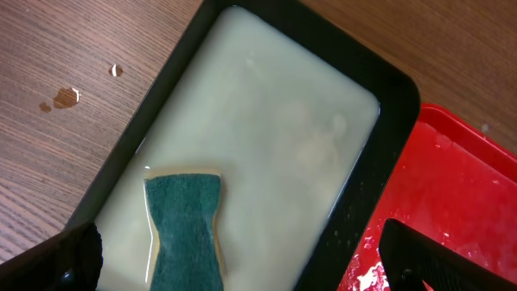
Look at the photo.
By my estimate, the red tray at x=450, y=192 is 270 mm from the camera.
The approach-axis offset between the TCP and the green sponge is 87 mm.
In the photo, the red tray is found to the right of the gripper.
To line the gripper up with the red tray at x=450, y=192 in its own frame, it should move 205 mm to the right and 96 mm down.
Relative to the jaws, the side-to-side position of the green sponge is 40 mm to the left.
